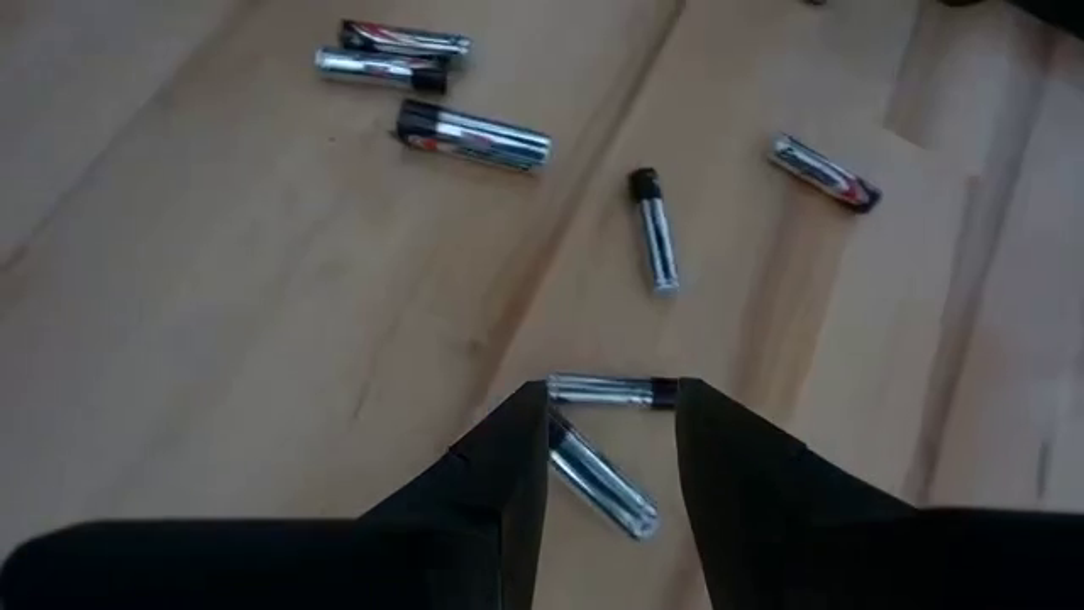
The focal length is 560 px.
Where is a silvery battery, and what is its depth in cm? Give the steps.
Position in the image: (356, 66)
Endpoints: (316, 60), (445, 79)
Apparent size = √((445 − 316)² + (79 − 60)²) = 130 px
Physical size ≈ 4.2 cm
Depth = focal length × physical size ÷ apparent size = 560 × 4.2 ÷ 130 = 18.1 cm
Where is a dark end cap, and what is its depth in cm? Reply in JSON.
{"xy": [646, 188], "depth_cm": 18.7}
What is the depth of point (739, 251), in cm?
19.4
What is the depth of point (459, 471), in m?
0.07
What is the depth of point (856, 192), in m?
0.20
